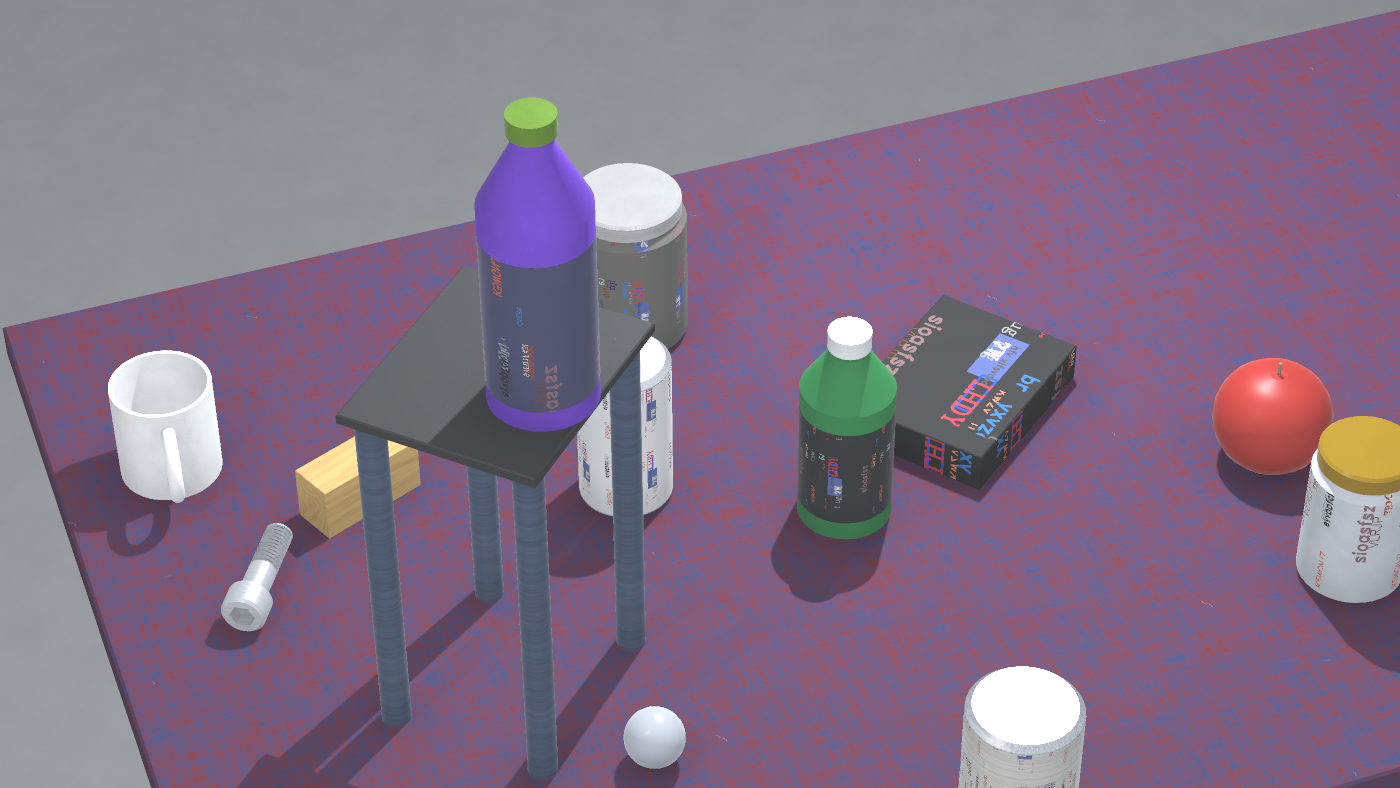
Query: Measure the bolt at [257, 582] to the jar at [642, 246], straight line.
(A) 0.20m
(B) 0.37m
Result: (B) 0.37m
Query: Measure the surface at [632, 482] to the bottle at [846, 436], straight line.
(A) 0.19m
(B) 0.41m
(C) 0.28m
(D) 0.62m
Result: (A) 0.19m
Query: Measure the surface at [951, 331] to the surface at [1218, 424], straight line.
(A) 0.08m
(B) 0.21m
(C) 0.13m
(D) 0.05m
Result: (B) 0.21m
Query: Measure the surface at [683, 368] to the surface at [1002, 564], straight line.
(A) 0.60m
(B) 0.30m
(C) 0.15m
(D) 1.18m
Result: (B) 0.30m
Query: Measure the surface at [521, 247] to the surface at [97, 302], straight line.
(A) 0.98m
(B) 3.47m
(C) 1.84m
Result: (C) 1.84m
Query: Which one is deeper in the image, the surface at [97, 302] or the jar at [642, 246]?
(A) the surface at [97, 302]
(B) the jar at [642, 246]
Result: (A) the surface at [97, 302]
Query: How far off is the surface at [1218, 424] from whoever took this picture?
(A) 2.29m
(B) 1.48m
(C) 3.56m
(D) 5.52m
Result: (A) 2.29m
Query: The surface at [632, 482] — depth?
(A) 2.08m
(B) 4.49m
(C) 9.66m
Result: (A) 2.08m
